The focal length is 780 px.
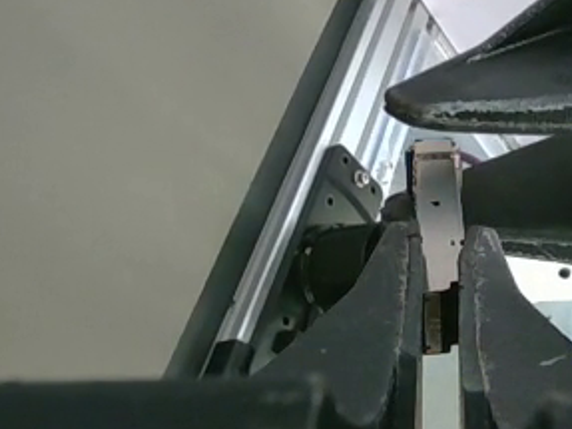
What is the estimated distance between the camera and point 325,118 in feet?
2.004

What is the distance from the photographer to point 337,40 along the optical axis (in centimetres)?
64.4

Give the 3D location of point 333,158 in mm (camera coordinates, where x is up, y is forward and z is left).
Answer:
(43, 601, -37)

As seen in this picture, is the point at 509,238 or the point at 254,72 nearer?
the point at 509,238

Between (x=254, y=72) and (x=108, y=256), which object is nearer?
(x=108, y=256)

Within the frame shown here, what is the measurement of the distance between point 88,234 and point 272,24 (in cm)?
22.0

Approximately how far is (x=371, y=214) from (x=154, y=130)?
205mm

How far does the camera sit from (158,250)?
486mm

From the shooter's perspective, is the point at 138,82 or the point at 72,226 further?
the point at 138,82

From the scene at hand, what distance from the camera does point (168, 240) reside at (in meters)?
0.493

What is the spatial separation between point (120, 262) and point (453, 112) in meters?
0.342

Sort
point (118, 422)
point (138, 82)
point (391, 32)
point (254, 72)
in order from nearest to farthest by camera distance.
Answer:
point (118, 422) < point (138, 82) < point (254, 72) < point (391, 32)

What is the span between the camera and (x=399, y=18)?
705mm

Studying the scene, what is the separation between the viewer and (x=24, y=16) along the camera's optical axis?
0.435 metres

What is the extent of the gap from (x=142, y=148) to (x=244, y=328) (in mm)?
132

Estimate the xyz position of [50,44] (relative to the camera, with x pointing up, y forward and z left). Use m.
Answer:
(0.093, 0.445, 0.125)

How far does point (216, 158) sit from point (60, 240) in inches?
4.87

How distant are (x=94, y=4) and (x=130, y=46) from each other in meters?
0.031

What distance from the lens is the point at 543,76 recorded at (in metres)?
0.154

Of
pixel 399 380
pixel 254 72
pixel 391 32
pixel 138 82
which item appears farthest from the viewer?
pixel 391 32

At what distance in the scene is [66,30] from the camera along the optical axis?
0.452m

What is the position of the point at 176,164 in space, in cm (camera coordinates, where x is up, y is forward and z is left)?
(3.2, 50.2, 6.6)

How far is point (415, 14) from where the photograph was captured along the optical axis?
0.724m
